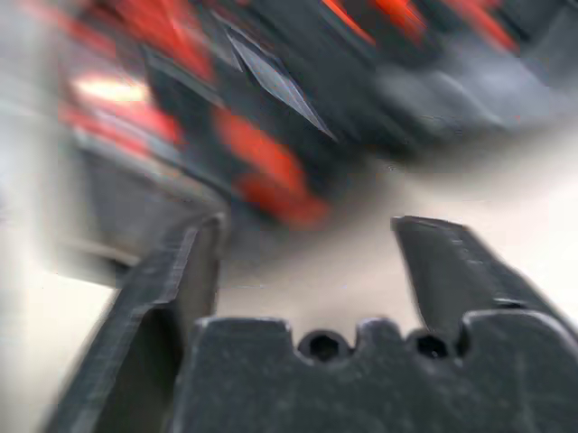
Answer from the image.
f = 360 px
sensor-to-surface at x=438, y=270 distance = 77 mm.
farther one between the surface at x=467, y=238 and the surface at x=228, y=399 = The surface at x=467, y=238.
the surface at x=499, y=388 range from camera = 47 mm.
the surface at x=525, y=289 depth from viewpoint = 63 mm.
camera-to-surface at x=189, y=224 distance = 85 mm.
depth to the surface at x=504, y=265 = 67 mm.
